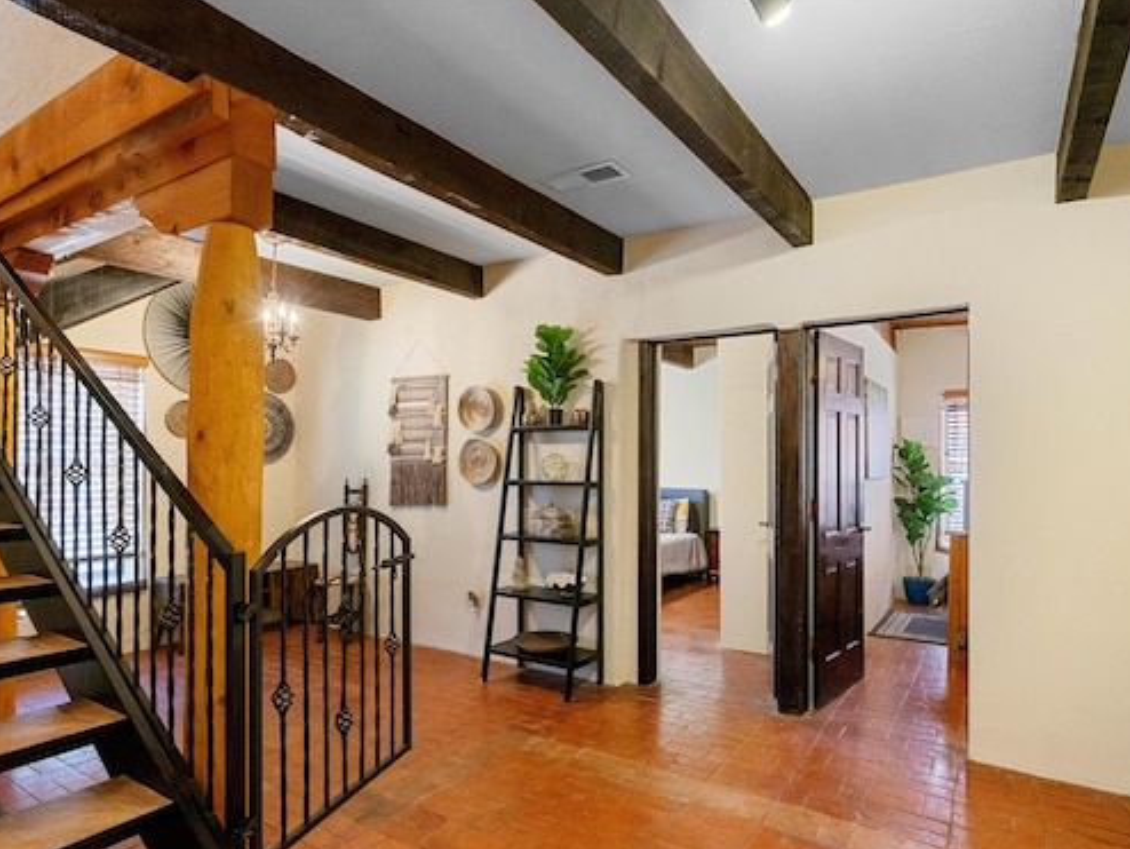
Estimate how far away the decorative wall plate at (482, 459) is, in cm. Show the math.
Endpoints: (478, 438), (478, 488)
Real size ≈ 35.2 cm
Apparent size = 488 − 438 = 50 px
Focal length ≈ 670 px
Distance from the camera = focal length × real size / apparent size = 670 × 35.2 / 50 = 471.7 cm
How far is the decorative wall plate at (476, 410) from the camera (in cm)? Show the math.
Endpoints: (479, 384), (479, 434)
Real size ≈ 34.7 cm
Apparent size = 434 − 384 = 50 px
Distance from the camera = focal length × real size / apparent size = 670 × 34.7 / 50 = 465.0 cm
